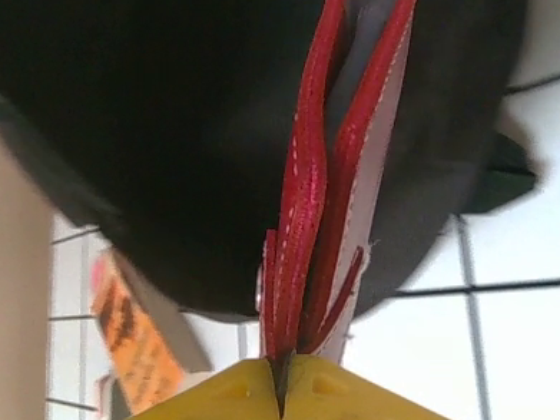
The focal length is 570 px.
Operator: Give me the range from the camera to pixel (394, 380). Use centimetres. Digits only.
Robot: 34.1
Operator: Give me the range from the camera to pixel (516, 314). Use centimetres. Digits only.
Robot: 29.0
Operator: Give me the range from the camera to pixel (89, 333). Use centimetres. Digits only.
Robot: 65.2
